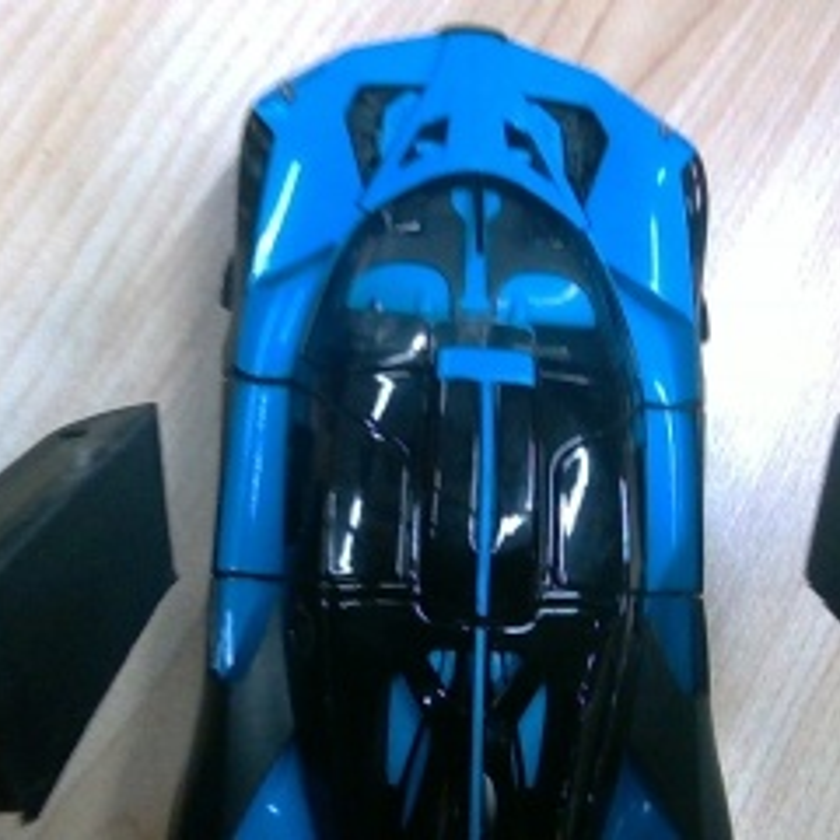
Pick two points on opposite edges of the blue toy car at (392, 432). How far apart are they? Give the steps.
True size ≈ 6.2 cm
Edge pixels: (225, 432), (698, 432)
Size in the image = 698 - 225 = 473 px
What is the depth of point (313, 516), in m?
0.092
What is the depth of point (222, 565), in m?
0.093
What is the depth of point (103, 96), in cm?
13.1
